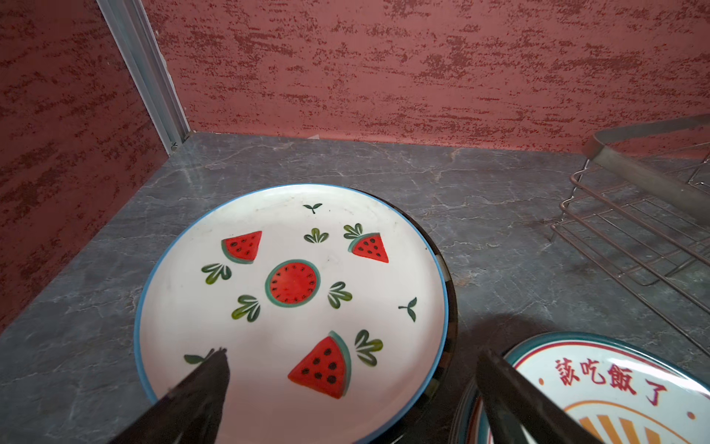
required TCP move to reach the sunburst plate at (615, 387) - Right: 164 millimetres, then down: 68 millimetres, then forward: 31 millimetres.
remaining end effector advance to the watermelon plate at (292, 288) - 85 millimetres.
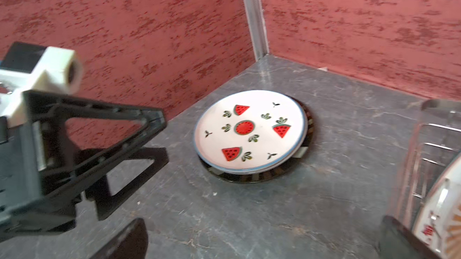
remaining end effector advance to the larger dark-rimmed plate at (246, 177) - 217 millimetres.
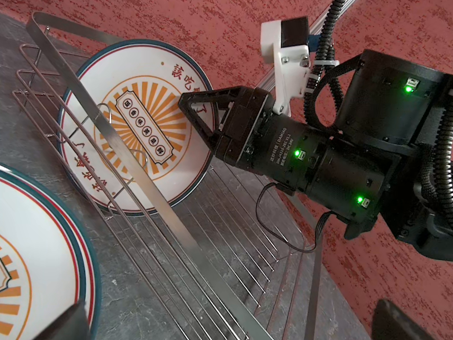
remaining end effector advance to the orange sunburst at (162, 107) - 252 millimetres.
